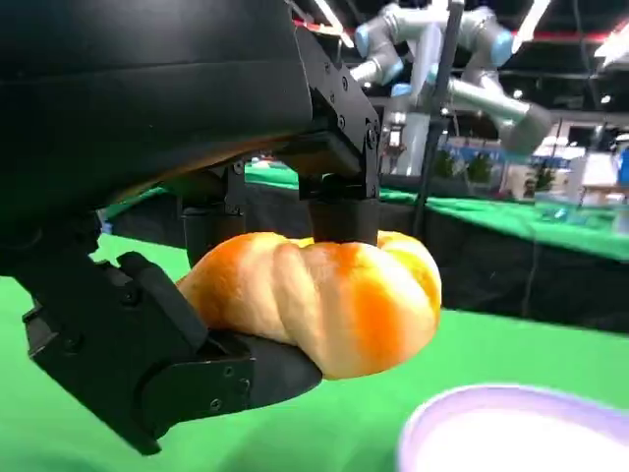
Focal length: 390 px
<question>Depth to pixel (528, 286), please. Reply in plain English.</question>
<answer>Around 768 mm.</answer>
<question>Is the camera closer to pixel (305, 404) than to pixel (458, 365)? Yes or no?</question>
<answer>Yes</answer>
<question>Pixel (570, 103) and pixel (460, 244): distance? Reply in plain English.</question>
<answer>The distance is about 5048 mm.</answer>
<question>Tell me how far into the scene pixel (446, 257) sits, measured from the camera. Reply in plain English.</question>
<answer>Pixel (446, 257) sits about 795 mm away.</answer>
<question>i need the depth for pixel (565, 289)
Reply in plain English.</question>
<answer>Approximately 755 mm.</answer>
